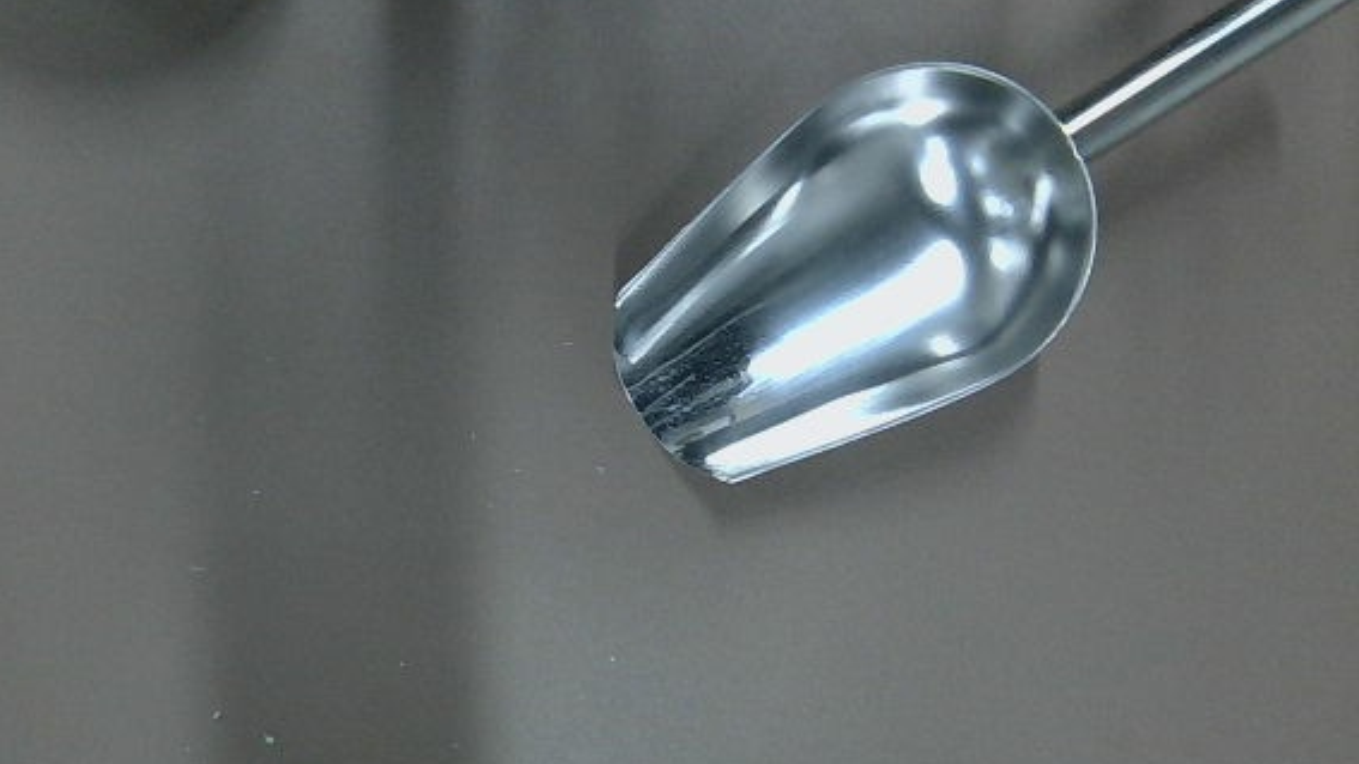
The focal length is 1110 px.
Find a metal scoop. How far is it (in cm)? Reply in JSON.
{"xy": [897, 255], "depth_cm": 33.9}
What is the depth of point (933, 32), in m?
0.361
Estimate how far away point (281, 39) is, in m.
0.365
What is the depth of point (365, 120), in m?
0.365
